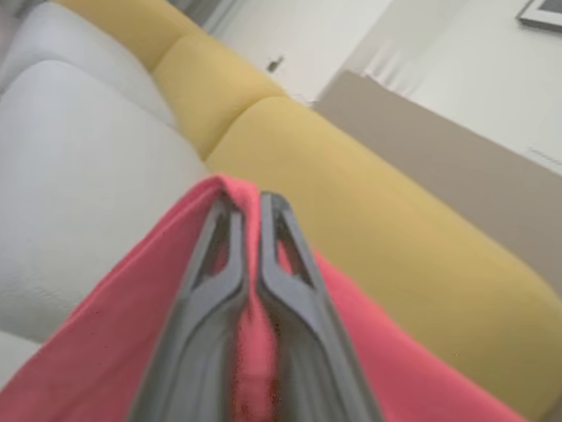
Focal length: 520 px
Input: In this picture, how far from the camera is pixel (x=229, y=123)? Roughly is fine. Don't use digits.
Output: six feet
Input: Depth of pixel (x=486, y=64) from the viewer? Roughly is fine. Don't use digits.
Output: six feet
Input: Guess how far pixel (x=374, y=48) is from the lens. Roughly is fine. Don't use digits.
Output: seven feet
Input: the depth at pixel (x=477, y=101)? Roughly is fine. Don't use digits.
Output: six feet
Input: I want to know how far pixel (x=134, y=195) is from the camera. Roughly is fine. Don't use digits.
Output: three feet
